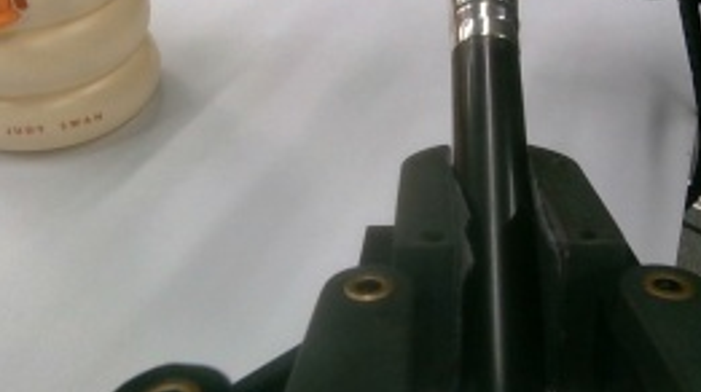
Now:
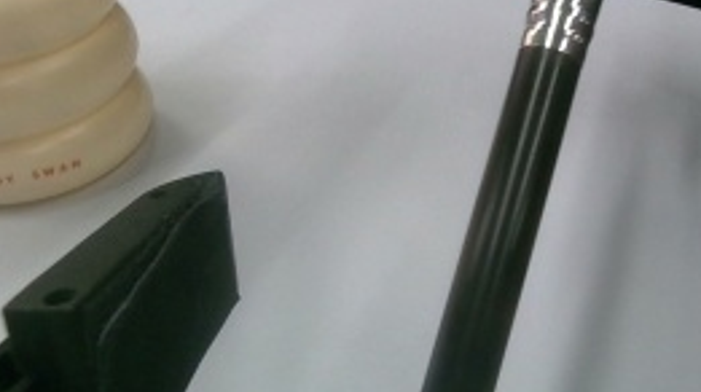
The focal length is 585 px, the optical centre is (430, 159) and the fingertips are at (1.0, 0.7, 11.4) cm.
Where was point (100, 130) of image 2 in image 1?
[118, 86]
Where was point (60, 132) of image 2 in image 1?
[82, 88]
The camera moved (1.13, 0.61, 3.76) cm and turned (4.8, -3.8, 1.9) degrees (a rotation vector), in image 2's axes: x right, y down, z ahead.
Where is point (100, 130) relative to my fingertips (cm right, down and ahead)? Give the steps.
In image 1: (118, 86)
Lens distortion: small
With the camera's turn undone = (118, 86) rotated by (-4.8, 3.8, -1.9) degrees = (167, 146)
Disparity in x = 167 - 100 = 67 px
Pixels from centre = 167 - 430 = -263 px
Depth = (focal length * move right - pixels from centre * move ahead) / disparity = (585 * 1.13 - (-263) * 3.76) / 67 = (661.05 - (-988.88)) / 67 = 1649.93 / 67 = 24.6 cm
Right of the camera = (x - centre x) * depth / focal length = (100 - 430) * 24.6 / 585 = -13.9 cm
Down from the camera = (y - centre y) * depth / focal length = (130 - 159) * 24.6 / 585 = -1.2 cm
Offset = (right, down, depth) - fingertips = (-13.9, -1.2, 24.6) - (1.0, 0.7, 11.4) = (-14.9, -1.9, 13.2) cm
Is that point where the fingertips would close? no
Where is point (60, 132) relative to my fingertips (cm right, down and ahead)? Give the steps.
In image 1: (82, 88)
Lens distortion: small
With the camera's turn undone = (82, 88) rotated by (-4.8, 3.8, -1.9) degrees = (133, 149)
Disparity in x = 133 - 60 = 73 px
Pixels from centre = 133 - 430 = -297 px
Depth = (focal length * move right - pixels from centre * move ahead) / disparity = (585 * 1.13 - (-297) * 3.76) / 73 = (661.05 - (-1116.72)) / 73 = 1777.77 / 73 = 24.4 cm
Right of the camera ~ -15.6 cm
Down from the camera ~ -1.1 cm
Offset = (right, down, depth) - fingertips = (-15.6, -1.1, 24.4) - (1.0, 0.7, 11.4) = (-16.6, -1.8, 13.0) cm
Is that point where the fingertips would close? no
